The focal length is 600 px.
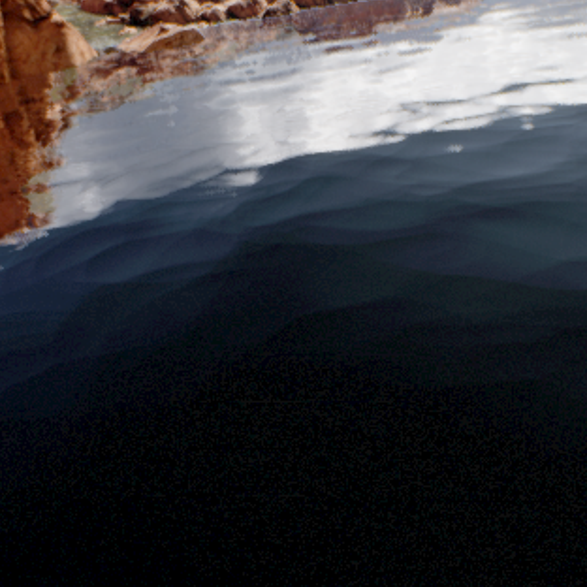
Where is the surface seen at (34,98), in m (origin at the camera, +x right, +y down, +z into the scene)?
(-22.02, -16.48, 50.16)

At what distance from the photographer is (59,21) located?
6408 centimetres

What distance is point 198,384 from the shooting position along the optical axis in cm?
1362

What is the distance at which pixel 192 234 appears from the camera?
2129cm

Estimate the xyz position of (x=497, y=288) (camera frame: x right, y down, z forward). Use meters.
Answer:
(5.35, -0.11, 16.27)

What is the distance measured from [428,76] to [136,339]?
109 feet

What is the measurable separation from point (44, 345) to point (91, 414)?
12.2 ft

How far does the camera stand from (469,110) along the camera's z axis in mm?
32792

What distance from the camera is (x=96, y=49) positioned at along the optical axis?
78.8 meters

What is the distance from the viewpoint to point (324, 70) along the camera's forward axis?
47625 millimetres

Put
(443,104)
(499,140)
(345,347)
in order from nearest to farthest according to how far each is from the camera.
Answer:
(345,347)
(499,140)
(443,104)

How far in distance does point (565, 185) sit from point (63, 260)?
1790cm

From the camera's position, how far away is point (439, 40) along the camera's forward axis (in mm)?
54787

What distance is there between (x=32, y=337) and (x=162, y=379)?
4633 millimetres

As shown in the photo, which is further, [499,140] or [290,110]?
[290,110]

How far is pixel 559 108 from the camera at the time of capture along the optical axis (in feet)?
103

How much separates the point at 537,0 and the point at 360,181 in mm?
63473

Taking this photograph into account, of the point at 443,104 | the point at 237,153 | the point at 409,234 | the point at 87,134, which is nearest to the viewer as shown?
the point at 409,234

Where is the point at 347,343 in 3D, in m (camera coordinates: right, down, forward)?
(1.26, 1.22, 14.62)

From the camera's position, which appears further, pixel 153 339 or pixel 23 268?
pixel 23 268

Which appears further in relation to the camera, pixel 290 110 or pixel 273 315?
pixel 290 110

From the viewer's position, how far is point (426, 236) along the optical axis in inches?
768

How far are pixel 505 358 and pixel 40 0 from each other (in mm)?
65374
